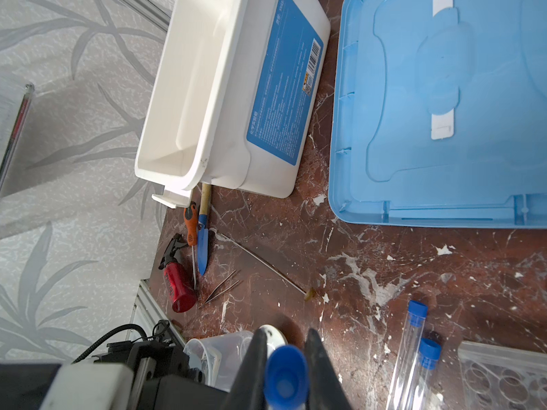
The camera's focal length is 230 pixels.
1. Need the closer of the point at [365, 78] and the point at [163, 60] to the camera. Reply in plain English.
Of the point at [163, 60] and the point at [365, 78], the one nearer the lens is the point at [365, 78].
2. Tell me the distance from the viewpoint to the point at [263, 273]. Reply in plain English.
In this image, the depth of the point at [263, 273] is roughly 15 inches.
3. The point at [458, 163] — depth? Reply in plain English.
The point at [458, 163] has a depth from the camera of 8 inches.
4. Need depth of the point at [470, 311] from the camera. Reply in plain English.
The depth of the point at [470, 311] is 8 inches.
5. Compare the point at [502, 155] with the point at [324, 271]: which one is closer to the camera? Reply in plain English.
Looking at the point at [502, 155] and the point at [324, 271], the camera sits closer to the point at [502, 155].
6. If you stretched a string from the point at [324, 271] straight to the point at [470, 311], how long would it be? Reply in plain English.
The real-world distance between the point at [324, 271] and the point at [470, 311] is approximately 6 inches.
